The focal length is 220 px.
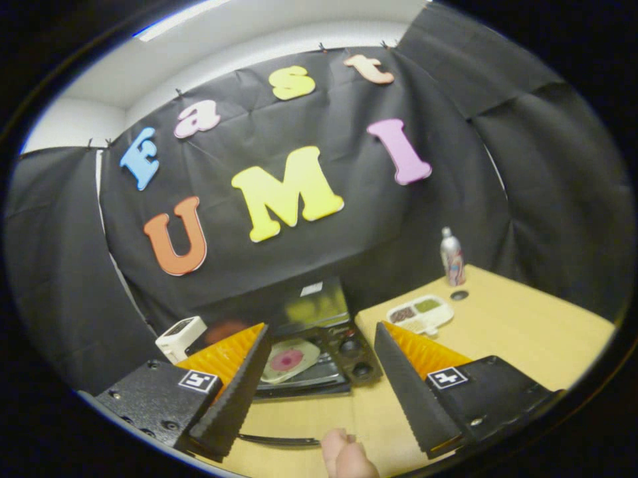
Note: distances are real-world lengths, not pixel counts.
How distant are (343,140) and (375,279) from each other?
1.972 ft

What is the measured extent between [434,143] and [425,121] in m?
0.124

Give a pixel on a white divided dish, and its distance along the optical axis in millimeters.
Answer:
(421, 312), 510 millimeters

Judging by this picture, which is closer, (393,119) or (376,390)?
(376,390)

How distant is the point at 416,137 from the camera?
721 mm

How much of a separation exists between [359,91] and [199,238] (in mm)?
946

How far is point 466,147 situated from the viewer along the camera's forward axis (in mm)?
705

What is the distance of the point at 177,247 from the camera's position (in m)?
0.727

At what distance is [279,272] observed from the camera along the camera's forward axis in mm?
748

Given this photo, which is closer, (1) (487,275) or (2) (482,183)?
(1) (487,275)

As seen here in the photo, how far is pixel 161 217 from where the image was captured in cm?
71.4

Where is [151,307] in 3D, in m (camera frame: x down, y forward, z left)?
(0.365, 0.733, 0.789)

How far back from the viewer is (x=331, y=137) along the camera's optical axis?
0.732m

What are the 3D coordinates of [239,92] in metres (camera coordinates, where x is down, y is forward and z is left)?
(-0.748, 0.695, 0.352)

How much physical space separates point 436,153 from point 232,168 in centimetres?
83.1

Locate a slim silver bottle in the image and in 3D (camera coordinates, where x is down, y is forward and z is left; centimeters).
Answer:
[451, 257], at (6.0, 55.0, -39.5)

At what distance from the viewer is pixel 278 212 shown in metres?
0.748

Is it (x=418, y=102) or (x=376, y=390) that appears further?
(x=418, y=102)

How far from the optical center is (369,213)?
74.1 cm
